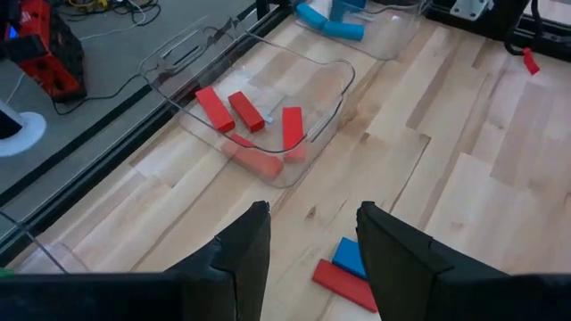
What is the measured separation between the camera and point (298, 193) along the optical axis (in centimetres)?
38.9

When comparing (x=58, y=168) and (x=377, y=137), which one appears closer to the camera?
(x=377, y=137)

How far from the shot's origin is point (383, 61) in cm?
51.6

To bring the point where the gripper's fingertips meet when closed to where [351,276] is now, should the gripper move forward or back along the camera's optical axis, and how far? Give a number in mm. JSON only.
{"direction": "forward", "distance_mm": 206}

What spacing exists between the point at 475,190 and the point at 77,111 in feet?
6.472

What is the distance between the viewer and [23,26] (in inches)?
56.29

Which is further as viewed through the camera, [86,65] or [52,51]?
[86,65]

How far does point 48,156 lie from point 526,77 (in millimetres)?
1947

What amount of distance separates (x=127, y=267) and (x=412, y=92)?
1.593 feet

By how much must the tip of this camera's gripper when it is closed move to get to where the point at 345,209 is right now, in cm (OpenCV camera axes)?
(6.4, 4.0, 26.4)

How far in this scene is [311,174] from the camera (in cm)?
40.3

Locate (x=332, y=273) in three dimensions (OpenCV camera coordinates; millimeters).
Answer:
(49, 122, 319)

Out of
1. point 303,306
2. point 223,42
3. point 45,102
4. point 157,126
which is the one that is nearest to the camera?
point 303,306

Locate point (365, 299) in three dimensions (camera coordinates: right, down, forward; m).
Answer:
(0.082, 0.144, 0.304)

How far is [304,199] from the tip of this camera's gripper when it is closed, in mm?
276

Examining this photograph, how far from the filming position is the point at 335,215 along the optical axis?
0.370 metres

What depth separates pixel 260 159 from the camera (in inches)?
15.62

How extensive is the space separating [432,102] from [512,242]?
0.231 metres

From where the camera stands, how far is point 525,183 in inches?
14.96

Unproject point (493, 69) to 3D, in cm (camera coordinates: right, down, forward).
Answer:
(35.4, -16.0, 49.1)

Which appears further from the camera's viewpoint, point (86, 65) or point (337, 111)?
point (86, 65)

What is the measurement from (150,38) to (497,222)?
2.242 m

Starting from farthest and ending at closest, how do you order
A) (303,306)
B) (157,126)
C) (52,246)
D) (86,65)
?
(86,65) > (157,126) > (52,246) > (303,306)

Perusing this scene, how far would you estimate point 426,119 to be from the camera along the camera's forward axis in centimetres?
44.3

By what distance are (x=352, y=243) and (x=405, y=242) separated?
0.264 meters

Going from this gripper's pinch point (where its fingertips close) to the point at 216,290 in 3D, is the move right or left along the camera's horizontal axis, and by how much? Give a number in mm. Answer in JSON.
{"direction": "left", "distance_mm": 22}

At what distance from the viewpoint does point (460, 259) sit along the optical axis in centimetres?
6.4
